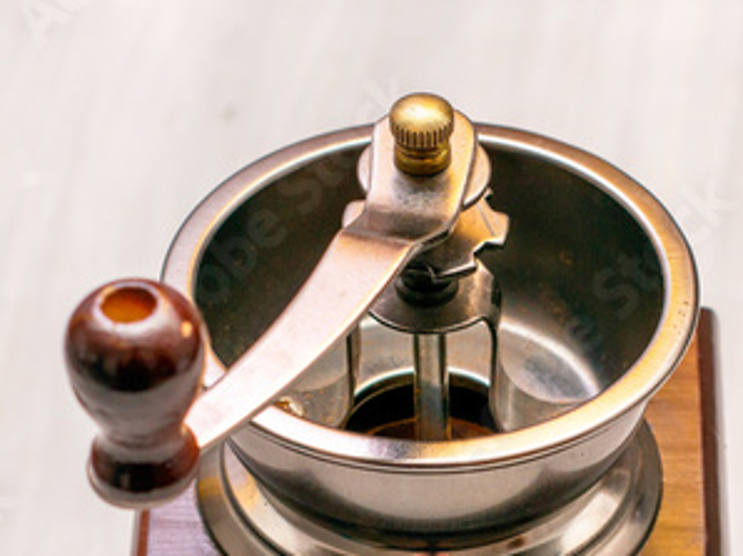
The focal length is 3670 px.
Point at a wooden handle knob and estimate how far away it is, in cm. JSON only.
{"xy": [138, 387], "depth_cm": 59.8}
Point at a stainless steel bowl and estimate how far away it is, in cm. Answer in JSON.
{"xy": [534, 387], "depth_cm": 73.7}
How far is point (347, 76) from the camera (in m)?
0.938
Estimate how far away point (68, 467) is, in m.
0.873
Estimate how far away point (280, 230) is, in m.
0.722
